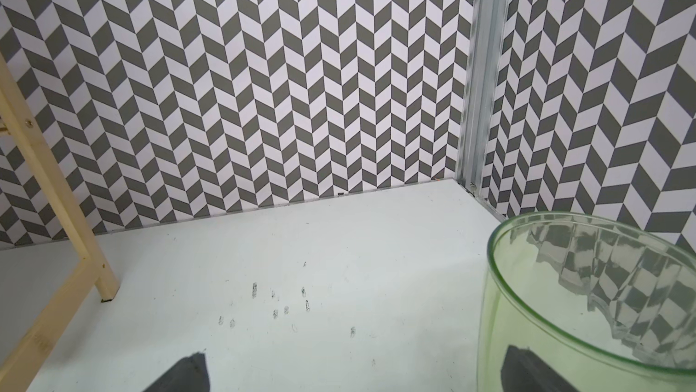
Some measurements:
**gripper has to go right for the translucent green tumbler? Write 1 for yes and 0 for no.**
1

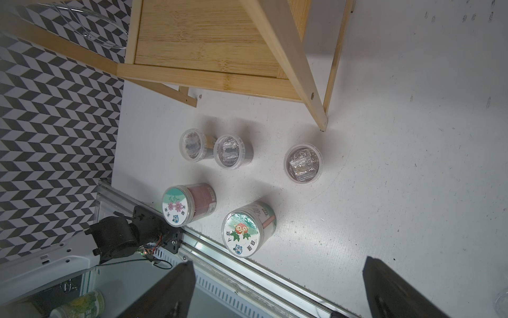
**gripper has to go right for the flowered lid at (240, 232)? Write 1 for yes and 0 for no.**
0

